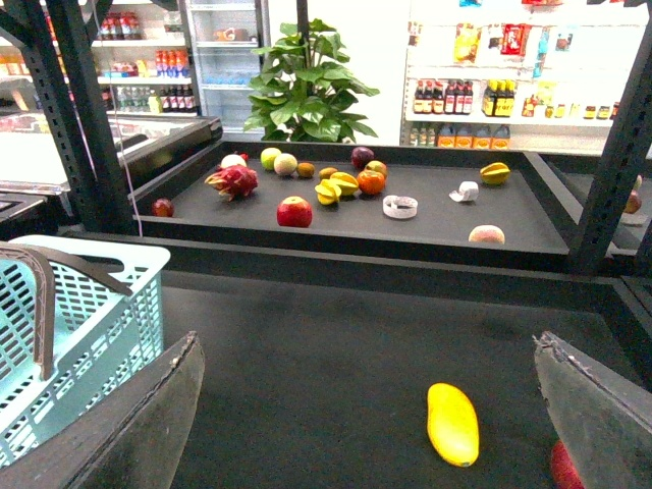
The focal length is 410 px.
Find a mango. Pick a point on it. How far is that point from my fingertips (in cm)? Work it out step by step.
Where the fingertips would meet: at (358, 340), depth ≈ 10.0 cm
Mango: at (453, 423), depth ≈ 51.5 cm
Ahead = object depth − fingertip depth = 51.5 − 10.0 = 41.5 cm
Right of the fingertips ≈ 15.5 cm
Down from the fingertips ≈ 19.9 cm
Distance = √(ahead² + right² + down²) = √(41.5² + 15.5² + 19.9²) = 48.6 cm
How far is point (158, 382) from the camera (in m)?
0.078
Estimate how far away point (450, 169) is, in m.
1.434
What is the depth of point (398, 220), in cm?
111.0
